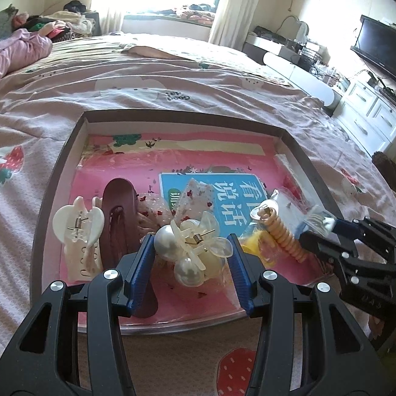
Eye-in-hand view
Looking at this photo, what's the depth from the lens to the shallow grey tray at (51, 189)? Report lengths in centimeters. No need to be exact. 12 centimeters.
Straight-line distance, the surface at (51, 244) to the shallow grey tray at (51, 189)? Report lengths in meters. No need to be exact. 0.04 meters.
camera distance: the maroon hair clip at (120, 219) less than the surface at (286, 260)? Yes.
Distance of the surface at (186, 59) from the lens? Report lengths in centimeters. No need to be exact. 54 centimeters.
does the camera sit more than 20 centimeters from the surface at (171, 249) No.
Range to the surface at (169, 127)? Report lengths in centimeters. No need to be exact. 23 centimeters.
